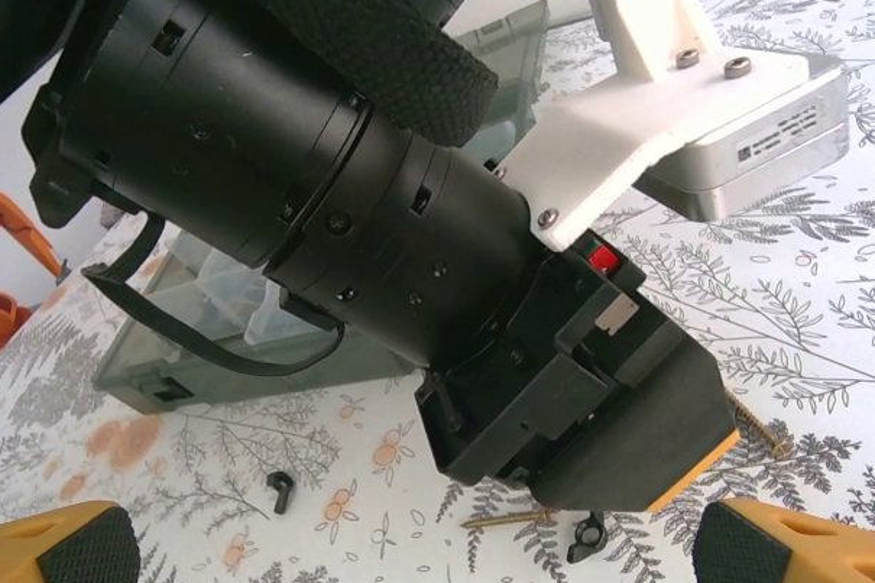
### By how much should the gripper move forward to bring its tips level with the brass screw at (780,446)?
9 cm more.

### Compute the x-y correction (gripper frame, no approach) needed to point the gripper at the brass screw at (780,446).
The gripper should go 13 cm to the right and 6 cm down.

